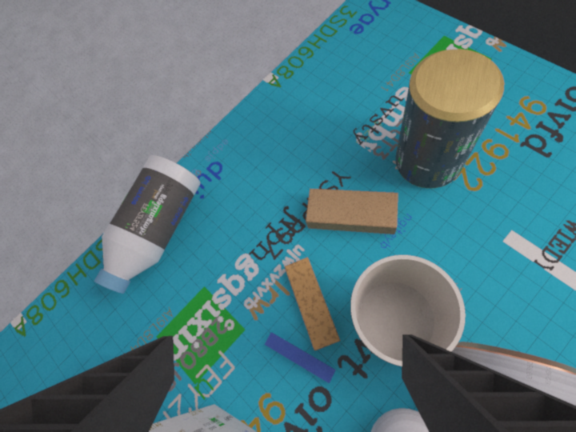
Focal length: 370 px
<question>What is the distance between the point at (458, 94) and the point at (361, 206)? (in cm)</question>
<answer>13.0</answer>
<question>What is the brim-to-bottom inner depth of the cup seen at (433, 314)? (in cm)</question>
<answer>7.5</answer>
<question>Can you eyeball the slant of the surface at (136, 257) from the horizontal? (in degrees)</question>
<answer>60</answer>
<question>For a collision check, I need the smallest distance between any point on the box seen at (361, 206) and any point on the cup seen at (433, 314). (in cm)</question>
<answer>4.4</answer>
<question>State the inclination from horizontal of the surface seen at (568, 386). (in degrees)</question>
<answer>23</answer>
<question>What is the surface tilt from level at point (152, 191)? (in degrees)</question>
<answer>18</answer>
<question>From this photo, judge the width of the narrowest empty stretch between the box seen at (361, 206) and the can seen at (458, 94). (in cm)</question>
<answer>2.3</answer>
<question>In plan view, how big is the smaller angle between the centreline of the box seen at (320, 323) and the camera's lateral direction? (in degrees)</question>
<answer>70</answer>
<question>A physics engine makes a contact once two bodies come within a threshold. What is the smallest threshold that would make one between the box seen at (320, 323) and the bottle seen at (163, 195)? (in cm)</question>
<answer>12.1</answer>
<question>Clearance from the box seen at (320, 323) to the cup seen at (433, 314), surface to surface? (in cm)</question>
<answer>1.8</answer>
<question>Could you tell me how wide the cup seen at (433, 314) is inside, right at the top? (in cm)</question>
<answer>7.1</answer>
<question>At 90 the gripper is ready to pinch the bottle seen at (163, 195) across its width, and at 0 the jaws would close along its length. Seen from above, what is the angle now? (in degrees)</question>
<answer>66</answer>
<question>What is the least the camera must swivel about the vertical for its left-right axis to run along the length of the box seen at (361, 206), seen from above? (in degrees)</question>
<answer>8</answer>
